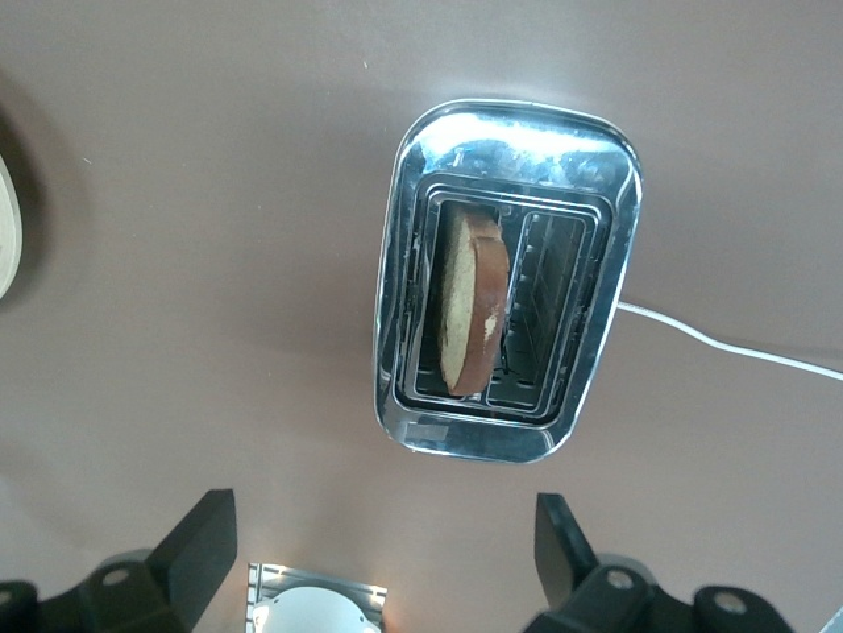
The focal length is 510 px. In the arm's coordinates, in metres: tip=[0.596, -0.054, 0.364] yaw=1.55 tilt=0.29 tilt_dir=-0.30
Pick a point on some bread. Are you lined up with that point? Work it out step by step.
Bread: pixel (476, 263)
Spot straight below the gripper: (428, 300)
Gap right in the picture ≈ 0.028 m
Gap up in the picture ≈ 0.039 m
Picture right, in the arm's axes = (cos(yaw), sin(yaw)) = (cos(1.55), sin(1.55)) = (0.021, 1.000)
Picture up, in the arm's axes = (-sin(yaw), cos(yaw)) = (-1.000, 0.021)
Move = gap right * picture right + gap up * picture up = 0.028 * (0.021, 1.000) + 0.039 * (-1.000, 0.021) = (-0.038, 0.029) m
Goal = tip + move = (0.596, -0.054) + (-0.038, 0.029) = (0.558, -0.025) m
Length of the move = sqrt((-0.038)^2 + 0.029^2) = 0.048 m
Lined up (within 0.02 m)? 0.048 >= 0.02, so no
